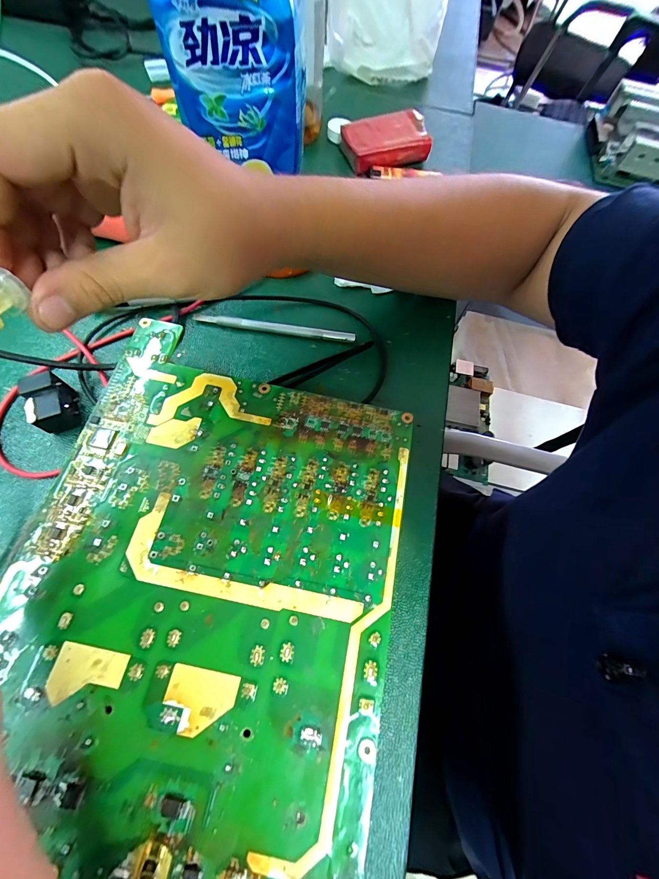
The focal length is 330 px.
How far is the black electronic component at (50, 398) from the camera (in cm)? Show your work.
Opposite edges: (41, 371), (60, 434)
True span parallel to the image plane ≈ 4.4 cm
Span in pixels = √((60 − 41)² + (434 − 371)²) = 66 px
Distance = focal length × true span ÷ span in pixels = 330 × 4.4 ÷ 66 = 22.0 cm
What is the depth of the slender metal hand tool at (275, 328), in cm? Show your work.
Opposite edges: (193, 317), (356, 339)
True span parallel to the image plane ≈ 13.6 cm
Span in pixels = √((356 − 193)² + (339 − 317)²) = 164 px
Distance = focal length × true span ÷ span in pixels = 330 × 13.6 ÷ 164 = 27.4 cm
